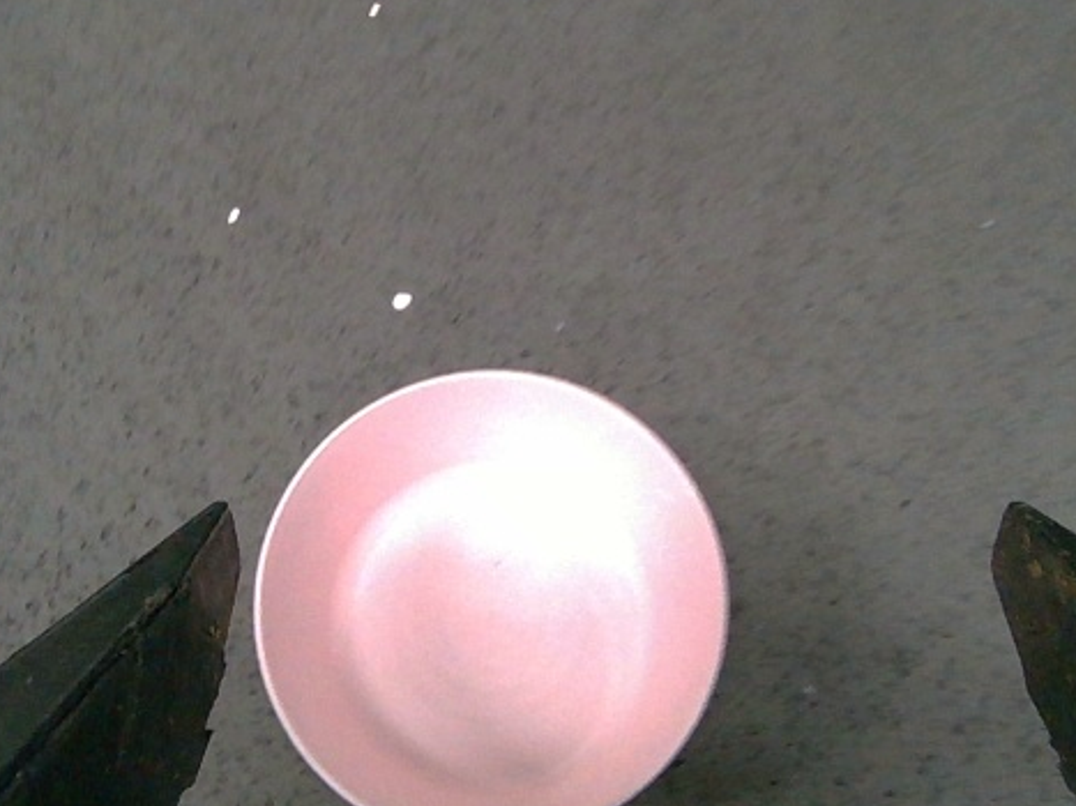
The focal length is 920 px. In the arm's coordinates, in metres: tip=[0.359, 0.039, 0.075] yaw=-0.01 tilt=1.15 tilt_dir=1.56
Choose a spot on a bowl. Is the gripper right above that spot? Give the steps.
Bowl: at (489, 604)
Spot straight below the gripper: (544, 784)
Error right in the image ≈ -0.016 m
Error up in the image ≈ 0.051 m
Image right, in the arm's axes = (cos(yaw), sin(yaw)) = (cos(-0.01), sin(-0.01)) = (1.000, -0.010)
Image up, in the arm's axes = (-sin(yaw), cos(yaw)) = (0.010, 1.000)
Move = error right × image right + error up × image up = -0.016 × (1.000, -0.010) + 0.051 × (0.010, 1.000) = (-0.015, 0.051) m
New position = tip + move = (0.359, 0.039) + (-0.015, 0.051) = (0.344, 0.090) m
Distance to move = √((-0.015)² + 0.051²) = 0.053 m
Lined up (within 0.02 m)? 0.053 ≥ 0.02, so no
